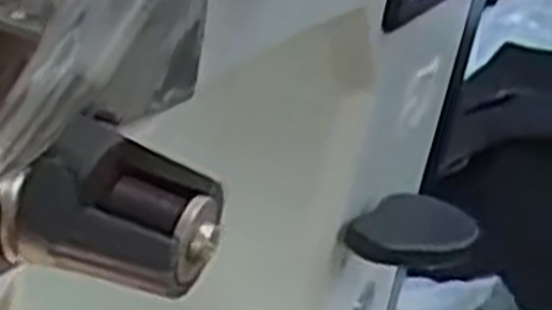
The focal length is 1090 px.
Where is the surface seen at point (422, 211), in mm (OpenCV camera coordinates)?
(58, 23, 432)

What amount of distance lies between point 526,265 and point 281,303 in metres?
0.33

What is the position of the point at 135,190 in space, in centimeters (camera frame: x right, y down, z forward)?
(-2.0, 0.5, 15.8)

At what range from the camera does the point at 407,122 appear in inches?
18.02

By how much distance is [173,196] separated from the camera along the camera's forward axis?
0.16 meters

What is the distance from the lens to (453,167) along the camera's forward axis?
729 mm

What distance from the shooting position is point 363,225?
408 millimetres

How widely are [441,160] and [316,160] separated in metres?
0.35

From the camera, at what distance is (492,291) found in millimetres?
701

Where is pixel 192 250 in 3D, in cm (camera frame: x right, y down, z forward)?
(-1.2, 1.3, 15.5)

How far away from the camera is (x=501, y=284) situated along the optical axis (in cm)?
70.1

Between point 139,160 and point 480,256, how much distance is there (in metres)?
0.57

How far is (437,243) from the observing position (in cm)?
40.3

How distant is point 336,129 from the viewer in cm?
38.9

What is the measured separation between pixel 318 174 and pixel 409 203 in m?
0.05

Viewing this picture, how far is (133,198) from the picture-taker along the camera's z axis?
158 millimetres

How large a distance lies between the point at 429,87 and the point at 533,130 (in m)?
0.29
